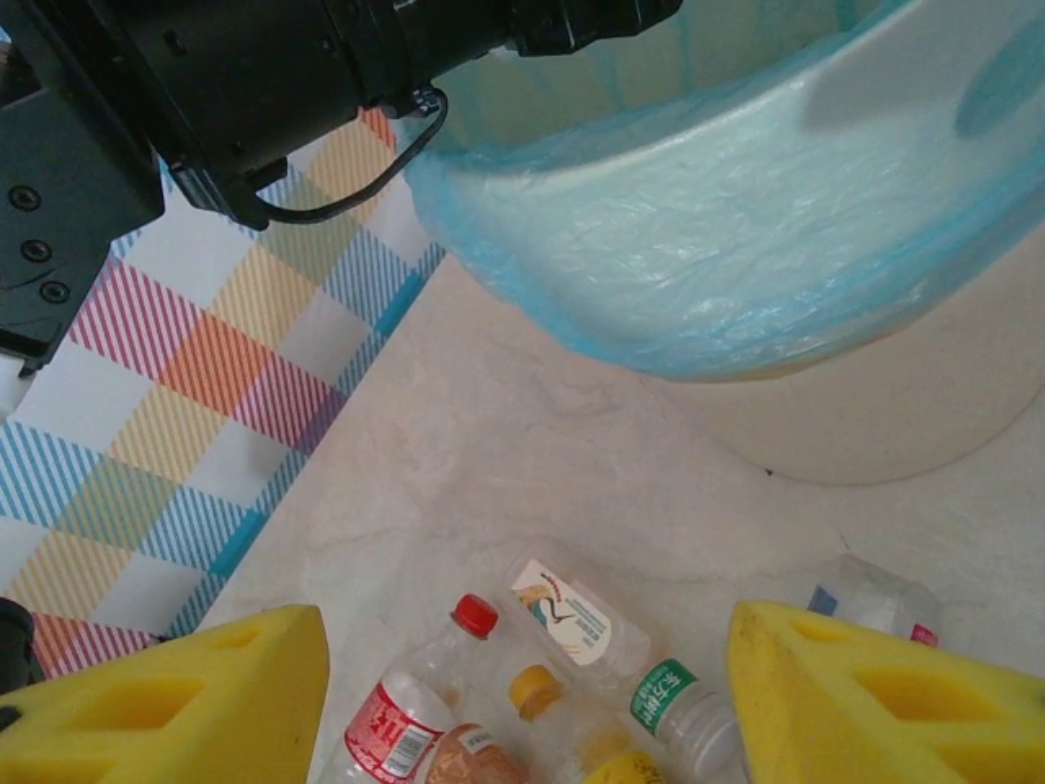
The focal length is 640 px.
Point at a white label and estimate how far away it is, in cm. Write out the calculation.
Location: (567, 616)
Edge pixels: (546, 628), (579, 595)
Apparent span = √((579 − 546)² + (628 − 595)²) = 47 px
Physical span ≈ 2.9 cm
Distance = focal length × physical span ÷ apparent span = 640 × 2.9 ÷ 47 = 39.5 cm
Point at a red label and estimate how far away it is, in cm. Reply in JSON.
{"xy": [386, 742], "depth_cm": 41.7}
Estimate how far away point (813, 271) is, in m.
0.193
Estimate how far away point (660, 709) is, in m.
0.340
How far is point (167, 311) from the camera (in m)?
0.630
